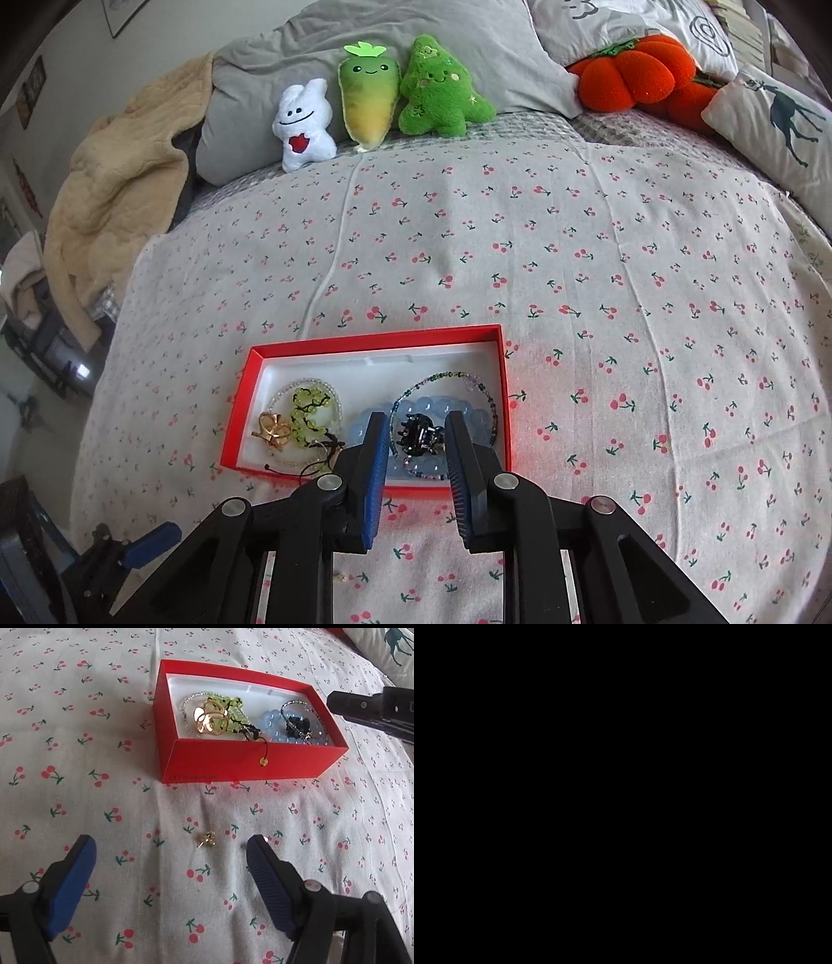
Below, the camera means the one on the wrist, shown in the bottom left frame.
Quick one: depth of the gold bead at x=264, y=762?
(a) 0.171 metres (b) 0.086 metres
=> a
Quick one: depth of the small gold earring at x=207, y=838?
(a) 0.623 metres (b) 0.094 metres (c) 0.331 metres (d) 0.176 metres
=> d
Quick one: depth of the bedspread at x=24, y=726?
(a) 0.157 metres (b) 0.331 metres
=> a
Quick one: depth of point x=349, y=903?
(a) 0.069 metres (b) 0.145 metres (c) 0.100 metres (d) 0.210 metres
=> a
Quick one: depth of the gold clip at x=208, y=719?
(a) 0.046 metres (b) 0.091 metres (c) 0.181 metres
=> c
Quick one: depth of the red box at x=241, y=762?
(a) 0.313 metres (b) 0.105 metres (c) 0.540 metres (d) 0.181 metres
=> d
